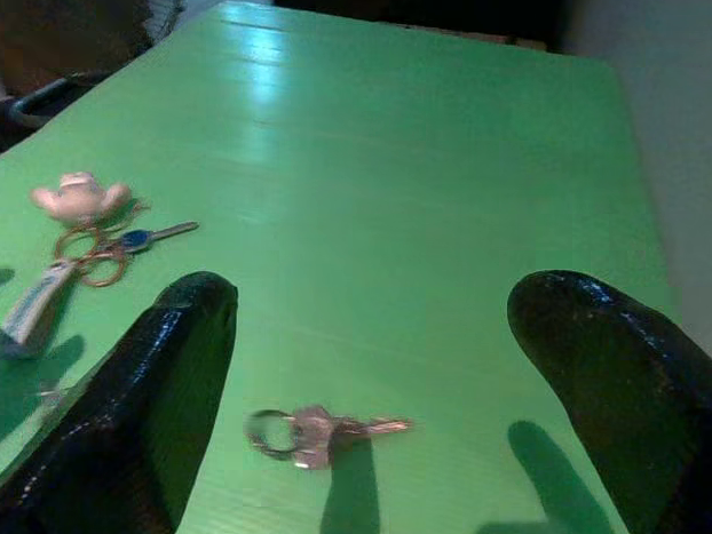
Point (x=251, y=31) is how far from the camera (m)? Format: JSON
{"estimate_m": 0.489}
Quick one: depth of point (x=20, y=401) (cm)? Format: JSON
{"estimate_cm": 19.4}
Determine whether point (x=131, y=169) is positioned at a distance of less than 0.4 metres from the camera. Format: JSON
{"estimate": true}
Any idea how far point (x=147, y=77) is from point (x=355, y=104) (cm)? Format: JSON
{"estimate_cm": 18.9}
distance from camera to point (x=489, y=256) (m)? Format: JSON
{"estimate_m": 0.264}
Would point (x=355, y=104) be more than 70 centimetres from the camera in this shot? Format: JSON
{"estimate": false}
